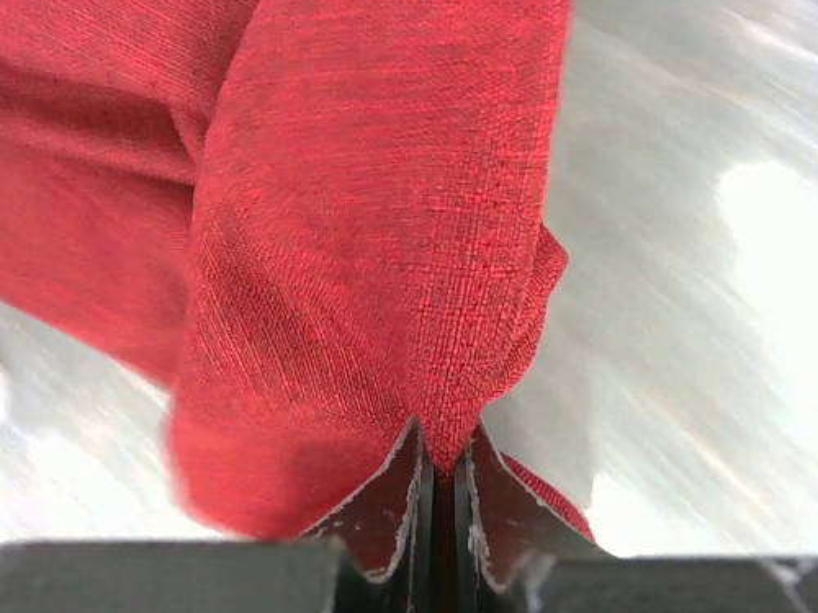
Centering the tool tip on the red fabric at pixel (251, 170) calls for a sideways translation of 5cm left.
